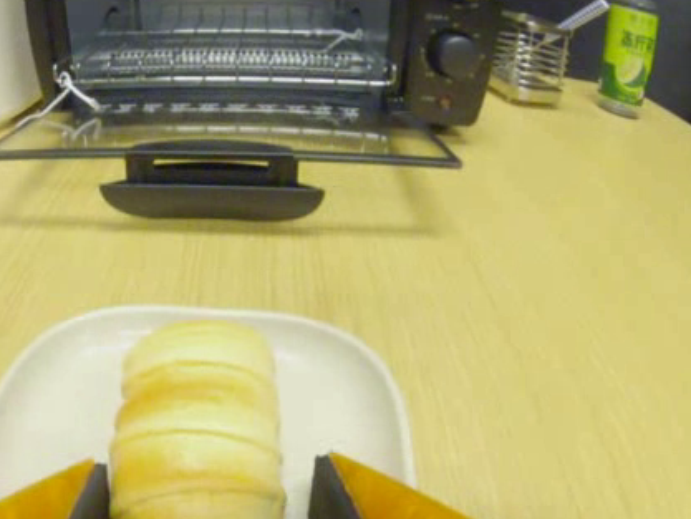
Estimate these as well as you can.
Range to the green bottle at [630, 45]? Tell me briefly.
The depth is 51.6 cm.
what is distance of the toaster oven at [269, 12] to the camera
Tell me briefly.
Around 51.1 cm.
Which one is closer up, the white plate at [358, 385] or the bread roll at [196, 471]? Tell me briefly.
It looks like the bread roll is nearer.
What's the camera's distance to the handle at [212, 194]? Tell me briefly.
About 25.3 cm from the camera.
